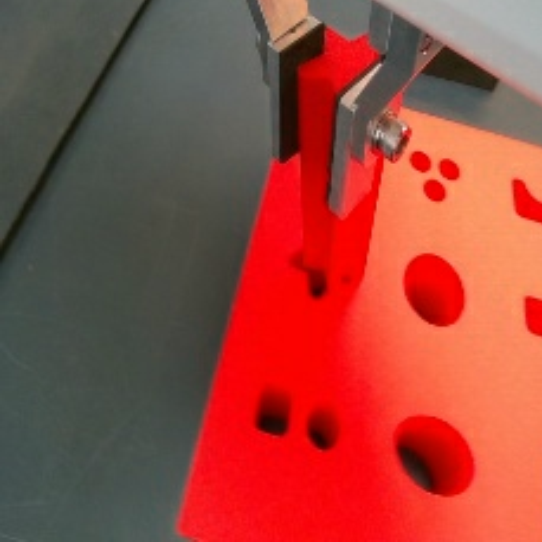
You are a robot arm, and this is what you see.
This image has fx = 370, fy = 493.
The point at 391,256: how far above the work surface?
50 mm
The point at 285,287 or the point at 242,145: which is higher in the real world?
the point at 285,287
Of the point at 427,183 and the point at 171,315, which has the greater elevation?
the point at 427,183
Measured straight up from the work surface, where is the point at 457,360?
49 mm
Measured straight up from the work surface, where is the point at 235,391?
49 mm
